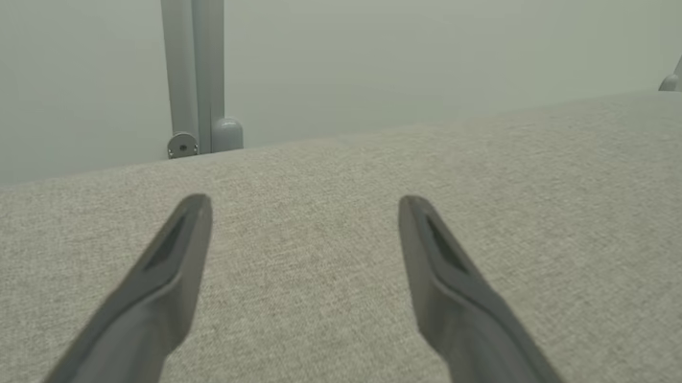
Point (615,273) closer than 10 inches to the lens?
Yes
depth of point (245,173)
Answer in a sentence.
It's 9.7 inches away.
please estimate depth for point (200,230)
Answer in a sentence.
The camera is 3.7 inches from point (200,230).
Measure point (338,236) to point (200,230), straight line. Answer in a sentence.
It comes to 4.3 inches.
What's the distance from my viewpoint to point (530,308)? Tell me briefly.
Estimated at 6.9 inches.
